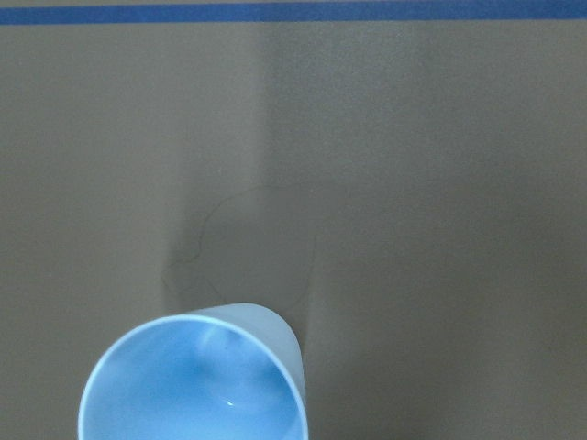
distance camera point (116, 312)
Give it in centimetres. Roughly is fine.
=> 23 cm.
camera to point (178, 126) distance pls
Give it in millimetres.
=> 227 mm.
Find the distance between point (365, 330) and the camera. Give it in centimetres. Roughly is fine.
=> 21 cm.
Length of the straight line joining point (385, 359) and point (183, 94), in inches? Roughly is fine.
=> 7 in.
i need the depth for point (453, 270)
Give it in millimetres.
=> 210 mm.
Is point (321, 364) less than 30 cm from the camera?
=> Yes.
